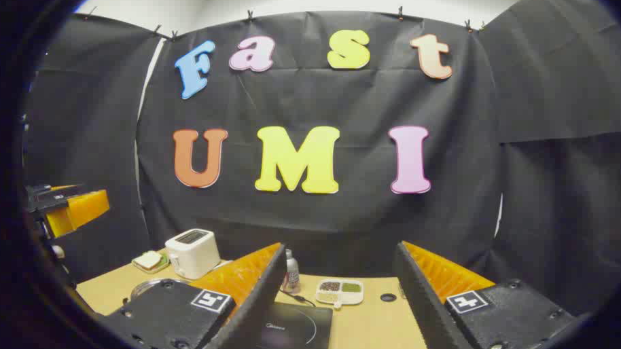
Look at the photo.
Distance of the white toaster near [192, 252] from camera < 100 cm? yes
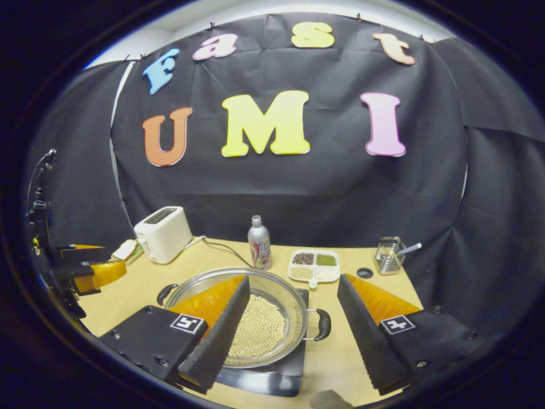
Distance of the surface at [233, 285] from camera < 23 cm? yes
